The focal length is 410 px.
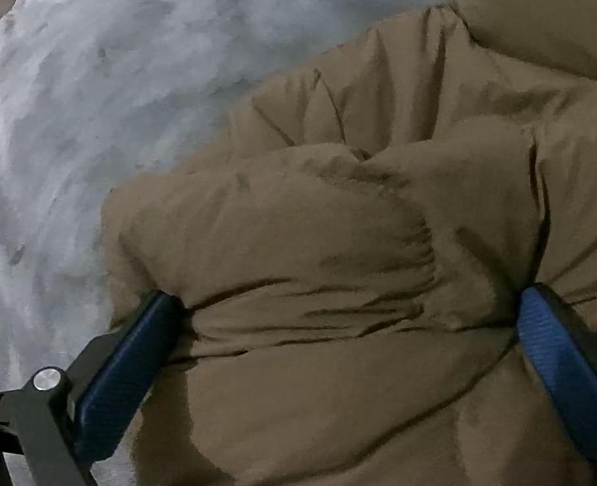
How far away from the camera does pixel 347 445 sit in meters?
0.085

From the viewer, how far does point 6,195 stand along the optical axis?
0.639ft

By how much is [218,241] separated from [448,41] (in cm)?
12.9

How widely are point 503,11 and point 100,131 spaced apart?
214mm

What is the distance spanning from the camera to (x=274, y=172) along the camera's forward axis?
0.110 m

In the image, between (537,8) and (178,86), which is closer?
(537,8)

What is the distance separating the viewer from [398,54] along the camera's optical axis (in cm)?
15.2

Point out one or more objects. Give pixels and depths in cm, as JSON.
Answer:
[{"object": "grey bed", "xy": [92, 36], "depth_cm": 27.1}]

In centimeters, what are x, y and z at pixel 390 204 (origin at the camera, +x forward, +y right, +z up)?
(10.1, 2.3, 0.9)

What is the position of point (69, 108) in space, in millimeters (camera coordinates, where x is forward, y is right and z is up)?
(224, -150, 79)

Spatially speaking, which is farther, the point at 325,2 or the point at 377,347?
the point at 325,2

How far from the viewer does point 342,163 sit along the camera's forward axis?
105 millimetres

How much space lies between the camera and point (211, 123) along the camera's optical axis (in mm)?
188

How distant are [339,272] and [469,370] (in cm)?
4.2

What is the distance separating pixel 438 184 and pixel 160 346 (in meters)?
0.085

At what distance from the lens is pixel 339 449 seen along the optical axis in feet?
0.278

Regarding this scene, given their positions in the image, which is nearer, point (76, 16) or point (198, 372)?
point (198, 372)

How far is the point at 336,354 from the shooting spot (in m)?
0.097
